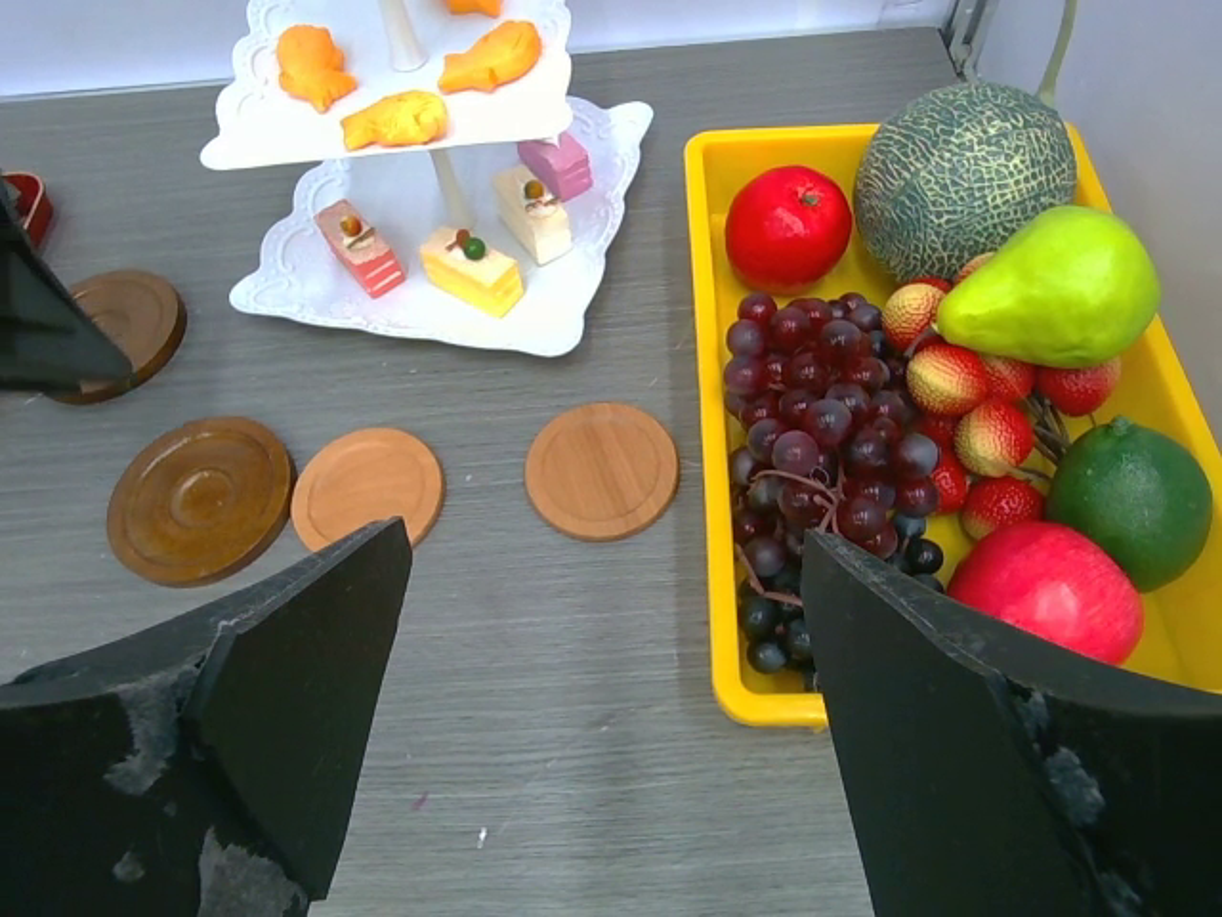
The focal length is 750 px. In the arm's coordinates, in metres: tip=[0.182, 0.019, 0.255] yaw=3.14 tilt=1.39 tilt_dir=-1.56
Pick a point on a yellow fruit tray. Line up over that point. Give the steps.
Yellow fruit tray: at (1180, 644)
Spot straight below the gripper: (656, 746)
Error right in the image ≈ 0.258 m
Error up in the image ≈ 0.043 m
Image right, in the arm's axes = (cos(yaw), sin(yaw)) = (cos(3.14), sin(3.14)) = (-1.000, 0.002)
Image up, in the arm's axes = (-sin(yaw), cos(yaw)) = (-0.002, -1.000)
Move = error right × image right + error up × image up = 0.258 × (-1.000, 0.002) + 0.043 × (-0.002, -1.000) = (-0.258, -0.042) m
Goal = tip + move = (0.182, 0.019) + (-0.258, -0.042) = (-0.076, -0.023) m
Distance to move = √((-0.258)² + (-0.042)²) = 0.261 m
Lined up to begin with (within 0.02 m)? 0.261 ≥ 0.02, so no
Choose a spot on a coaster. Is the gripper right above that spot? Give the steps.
Coaster: at (604, 459)
Spot straight below the gripper: (656, 746)
Error right in the image ≈ -0.026 m
Error up in the image ≈ 0.158 m
Image right, in the arm's axes = (cos(yaw), sin(yaw)) = (cos(3.14), sin(3.14)) = (-1.000, 0.002)
Image up, in the arm's axes = (-sin(yaw), cos(yaw)) = (-0.002, -1.000)
Move = error right × image right + error up × image up = -0.026 × (-1.000, 0.002) + 0.158 × (-0.002, -1.000) = (0.026, -0.158) m
Goal = tip + move = (0.182, 0.019) + (0.026, -0.158) = (0.208, -0.139) m
Distance to move = √(0.026² + (-0.158)²) = 0.160 m
Lined up (within 0.02 m)? 0.160 ≥ 0.02, so no
